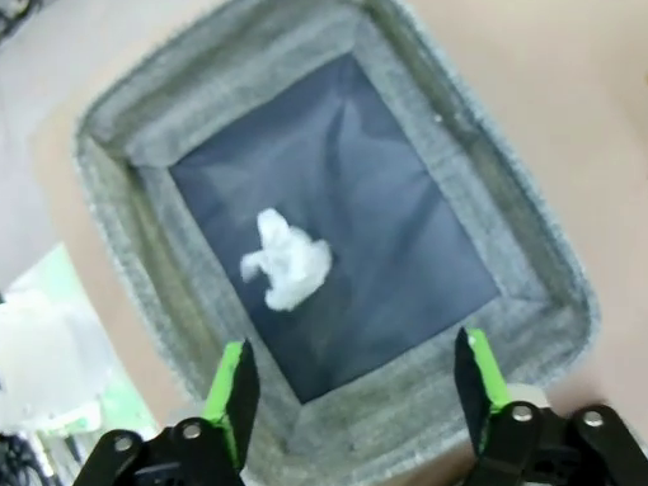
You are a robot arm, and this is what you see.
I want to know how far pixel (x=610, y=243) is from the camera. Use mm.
294 millimeters.
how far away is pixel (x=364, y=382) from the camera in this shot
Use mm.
311 millimeters.
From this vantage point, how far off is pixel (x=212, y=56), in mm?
299 millimeters.
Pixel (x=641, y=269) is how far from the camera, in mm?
290 millimeters.
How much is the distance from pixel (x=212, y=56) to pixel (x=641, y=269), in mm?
346 millimeters.
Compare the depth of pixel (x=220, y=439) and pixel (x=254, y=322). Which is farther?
Pixel (x=254, y=322).
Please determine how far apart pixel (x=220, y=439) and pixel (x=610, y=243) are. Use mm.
306 millimeters.
